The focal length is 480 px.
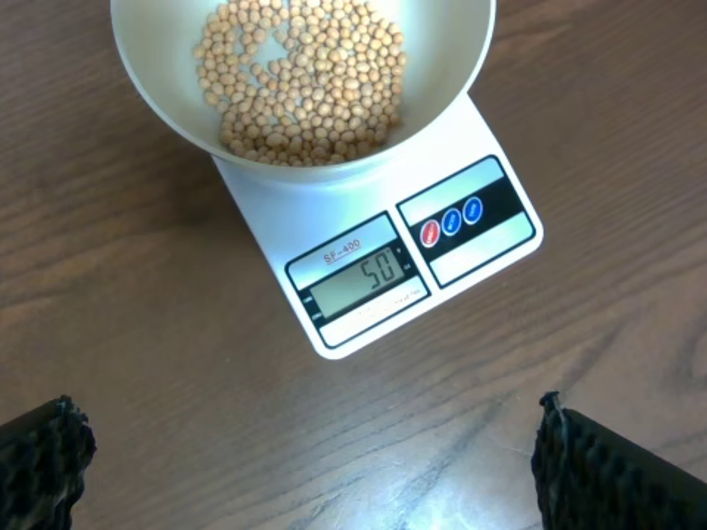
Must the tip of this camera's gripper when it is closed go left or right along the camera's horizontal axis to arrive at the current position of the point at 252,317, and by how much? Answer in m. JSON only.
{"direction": "left", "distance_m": 0.052}

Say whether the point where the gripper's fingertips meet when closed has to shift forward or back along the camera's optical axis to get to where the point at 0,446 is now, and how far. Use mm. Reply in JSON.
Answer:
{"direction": "back", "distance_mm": 26}

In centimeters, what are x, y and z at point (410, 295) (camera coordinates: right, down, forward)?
(3.2, 1.7, 27.5)

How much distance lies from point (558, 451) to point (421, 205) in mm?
198

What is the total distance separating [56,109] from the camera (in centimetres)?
29.3

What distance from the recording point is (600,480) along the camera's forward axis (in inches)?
3.22

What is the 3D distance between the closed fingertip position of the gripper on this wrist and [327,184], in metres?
0.17

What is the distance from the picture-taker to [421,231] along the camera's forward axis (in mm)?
279

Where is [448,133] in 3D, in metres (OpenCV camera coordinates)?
(0.055, -0.077, 0.286)

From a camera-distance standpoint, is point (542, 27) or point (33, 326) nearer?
point (33, 326)

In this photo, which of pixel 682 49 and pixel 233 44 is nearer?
pixel 233 44

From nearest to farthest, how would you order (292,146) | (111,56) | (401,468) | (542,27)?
(292,146) < (401,468) < (111,56) < (542,27)

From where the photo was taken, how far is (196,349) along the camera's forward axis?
27.6 centimetres

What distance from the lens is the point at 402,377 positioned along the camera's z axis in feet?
0.93

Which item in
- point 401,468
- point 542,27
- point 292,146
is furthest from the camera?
point 542,27

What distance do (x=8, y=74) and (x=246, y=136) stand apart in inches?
7.20

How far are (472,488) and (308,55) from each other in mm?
258

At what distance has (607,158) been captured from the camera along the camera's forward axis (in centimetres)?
31.3

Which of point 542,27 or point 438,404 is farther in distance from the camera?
point 542,27

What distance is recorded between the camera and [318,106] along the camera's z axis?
254 mm

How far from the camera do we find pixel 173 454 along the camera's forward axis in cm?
26.6

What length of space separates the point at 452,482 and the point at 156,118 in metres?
0.28

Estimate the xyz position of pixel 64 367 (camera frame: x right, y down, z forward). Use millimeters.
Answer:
(-171, 61, 269)

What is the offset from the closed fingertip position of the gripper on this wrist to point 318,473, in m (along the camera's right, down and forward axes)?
(-0.012, 0.085, 0.176)

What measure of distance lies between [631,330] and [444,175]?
146 mm

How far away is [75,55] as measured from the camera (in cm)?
29.9

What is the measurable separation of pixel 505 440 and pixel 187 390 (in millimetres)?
186
